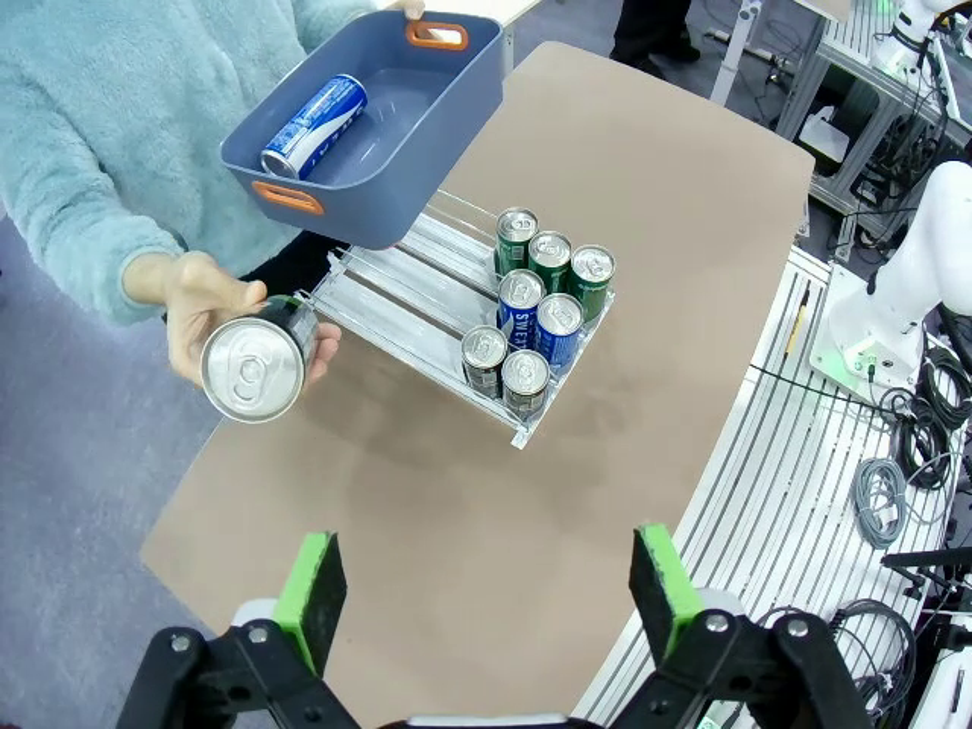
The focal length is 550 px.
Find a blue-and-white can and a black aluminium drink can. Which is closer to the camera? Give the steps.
Blue-and-white can: pixel (312, 132), depth ~ 51.4 cm
Black aluminium drink can: pixel (483, 342), depth ~ 60.2 cm
Compare the depths: 51.4 < 60.2
Closer: blue-and-white can
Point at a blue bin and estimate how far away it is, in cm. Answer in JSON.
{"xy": [359, 196], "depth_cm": 43.9}
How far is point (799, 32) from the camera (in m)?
2.39
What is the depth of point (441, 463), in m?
0.68
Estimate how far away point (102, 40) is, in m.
0.41
